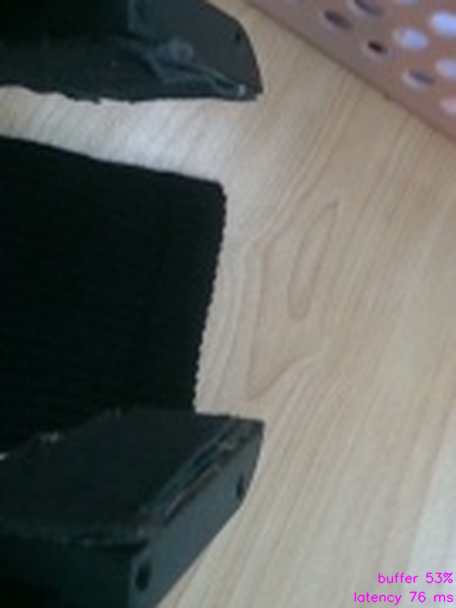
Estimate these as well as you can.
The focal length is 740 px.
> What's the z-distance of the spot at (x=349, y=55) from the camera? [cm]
20.6 cm
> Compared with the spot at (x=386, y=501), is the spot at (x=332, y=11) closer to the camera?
yes
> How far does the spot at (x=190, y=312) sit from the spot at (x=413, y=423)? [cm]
8.5 cm
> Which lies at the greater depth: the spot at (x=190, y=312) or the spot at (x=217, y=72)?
the spot at (x=190, y=312)
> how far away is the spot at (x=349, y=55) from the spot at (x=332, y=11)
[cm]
2.4 cm
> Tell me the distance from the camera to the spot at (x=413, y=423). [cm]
23.3 cm
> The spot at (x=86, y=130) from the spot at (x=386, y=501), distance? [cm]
14.1 cm
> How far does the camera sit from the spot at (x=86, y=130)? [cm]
19.0 cm
